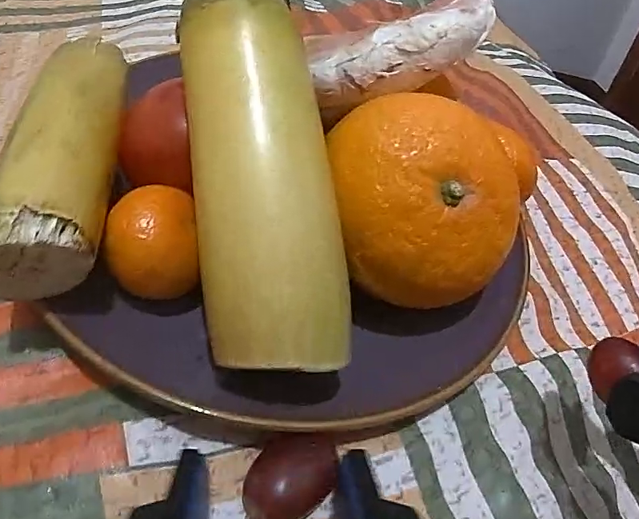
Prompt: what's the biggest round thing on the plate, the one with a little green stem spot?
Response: a large orange citrus fruit

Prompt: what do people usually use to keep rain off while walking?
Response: an umbrella

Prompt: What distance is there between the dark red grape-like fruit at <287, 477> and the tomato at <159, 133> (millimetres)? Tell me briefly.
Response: 110 millimetres or so.

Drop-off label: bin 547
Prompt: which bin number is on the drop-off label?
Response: The label says bin 547.

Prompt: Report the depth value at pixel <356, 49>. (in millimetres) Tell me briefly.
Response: 158 millimetres or so.

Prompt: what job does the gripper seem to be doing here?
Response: Looks like it's handling a small dark red oval fruit at the edge of the plate, maybe to put it on there.

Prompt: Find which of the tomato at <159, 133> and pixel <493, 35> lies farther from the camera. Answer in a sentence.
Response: I'd go with pixel <493, 35>.

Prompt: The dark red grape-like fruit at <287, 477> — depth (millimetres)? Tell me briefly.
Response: Around 111 millimetres.

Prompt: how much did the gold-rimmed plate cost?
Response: Can't tell the plate's price from a photo.

